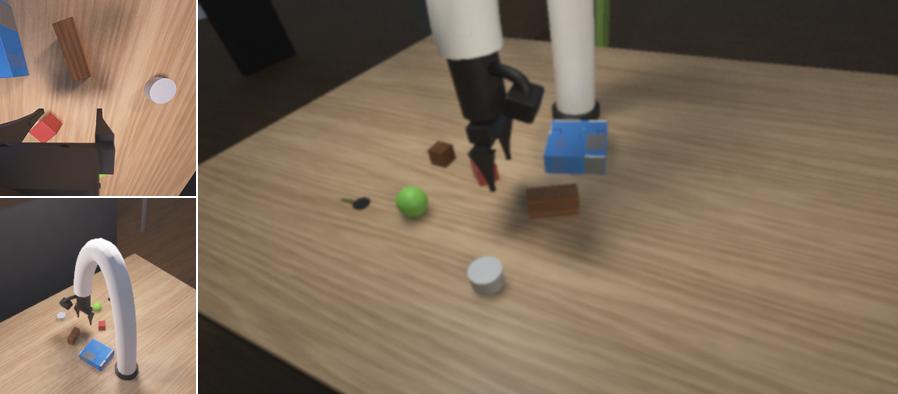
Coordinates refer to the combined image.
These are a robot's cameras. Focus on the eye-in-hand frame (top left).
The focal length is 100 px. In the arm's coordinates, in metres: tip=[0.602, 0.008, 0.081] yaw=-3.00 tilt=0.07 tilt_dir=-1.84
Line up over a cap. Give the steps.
Cap: at (160, 89)
Spot straight below the gripper: (78, 97)
Offset right in the image ≈ 0.128 m
Offset up in the image ≈ 0.018 m
Image right, in the arm's axes = (cos(yaw), sin(yaw)) = (cos(-3.00), sin(-3.00)) = (-0.990, -0.141)
Image up, in the arm's axes = (-sin(yaw), cos(yaw)) = (0.141, -0.990)
Move = offset right * image right + offset up * image up = 0.128 * (-0.990, -0.141) + 0.018 * (0.141, -0.990) = (-0.124, -0.036) m
Goal = tip + move = (0.602, 0.008) + (-0.124, -0.036) = (0.478, -0.028) m
Distance to move = sqrt((-0.124)^2 + (-0.036)^2) = 0.129 m
Lined up before the move (within 0.02 m)? 0.129 >= 0.02, so no
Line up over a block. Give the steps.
Block: at (46, 128)
Spot straight below the gripper: (78, 97)
Offset right in the image ≈ -0.047 m
Offset up in the image ≈ -0.041 m
Image right, in the arm's axes = (cos(yaw), sin(yaw)) = (cos(-3.00), sin(-3.00)) = (-0.990, -0.141)
Image up, in the arm's axes = (-sin(yaw), cos(yaw)) = (0.141, -0.990)
Move = offset right * image right + offset up * image up = -0.047 * (-0.990, -0.141) + (-0.041) * (0.141, -0.990) = (0.041, 0.047) m
Goal = tip + move = (0.602, 0.008) + (0.041, 0.047) = (0.643, 0.055) m
Distance to move = sqrt(0.041^2 + 0.047^2) = 0.062 m
Lined up before the move (within 0.02 m)? 0.062 >= 0.02, so no
